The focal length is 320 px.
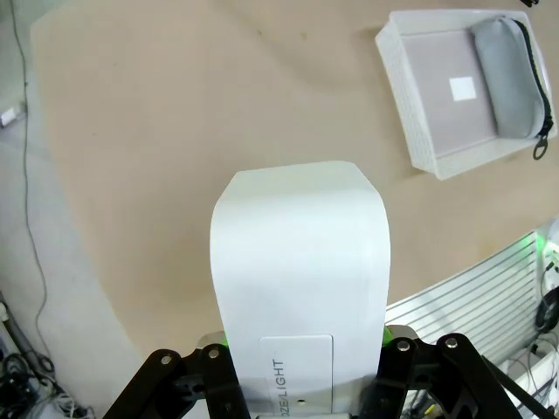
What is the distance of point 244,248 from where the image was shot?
3.03 inches

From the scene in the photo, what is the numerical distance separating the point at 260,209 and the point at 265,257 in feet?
0.041

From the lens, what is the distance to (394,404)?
72mm

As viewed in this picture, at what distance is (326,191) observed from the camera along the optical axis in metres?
0.082

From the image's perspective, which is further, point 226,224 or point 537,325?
point 537,325

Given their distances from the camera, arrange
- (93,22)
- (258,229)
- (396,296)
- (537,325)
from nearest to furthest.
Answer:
(258,229) < (93,22) < (396,296) < (537,325)

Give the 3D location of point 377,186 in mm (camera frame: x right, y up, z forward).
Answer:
(136, 39, 424)

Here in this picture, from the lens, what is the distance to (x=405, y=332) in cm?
10.7

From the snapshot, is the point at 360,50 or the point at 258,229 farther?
the point at 360,50

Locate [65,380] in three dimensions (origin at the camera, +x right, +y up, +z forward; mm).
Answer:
(-1028, -798, 1126)

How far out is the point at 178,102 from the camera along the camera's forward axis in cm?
37.0

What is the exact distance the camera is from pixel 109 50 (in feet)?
1.119

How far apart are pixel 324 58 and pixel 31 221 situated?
3.973ft

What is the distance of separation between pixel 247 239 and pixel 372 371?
5.7cm

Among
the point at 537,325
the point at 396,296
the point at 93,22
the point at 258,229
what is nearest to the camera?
the point at 258,229

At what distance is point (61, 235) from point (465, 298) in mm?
1328

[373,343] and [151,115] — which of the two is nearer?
[373,343]

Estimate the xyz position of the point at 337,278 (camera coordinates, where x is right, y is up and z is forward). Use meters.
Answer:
(0.014, -0.016, 0.076)

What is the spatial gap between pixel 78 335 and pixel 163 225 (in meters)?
1.118

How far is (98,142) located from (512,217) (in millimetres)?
680

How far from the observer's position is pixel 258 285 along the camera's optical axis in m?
0.078

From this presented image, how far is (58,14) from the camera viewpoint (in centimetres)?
31.3

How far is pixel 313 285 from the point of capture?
77mm
